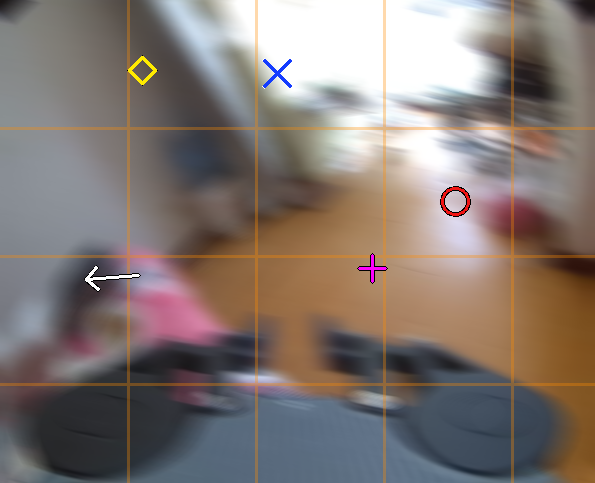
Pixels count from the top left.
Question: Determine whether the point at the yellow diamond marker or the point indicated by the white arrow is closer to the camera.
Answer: point indicated by the white arrow

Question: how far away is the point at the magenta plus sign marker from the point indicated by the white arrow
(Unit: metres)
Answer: 1.05

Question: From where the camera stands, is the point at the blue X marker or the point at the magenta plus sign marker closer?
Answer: point at the magenta plus sign marker

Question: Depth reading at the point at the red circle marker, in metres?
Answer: 1.16

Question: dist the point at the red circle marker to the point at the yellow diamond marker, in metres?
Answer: 1.89

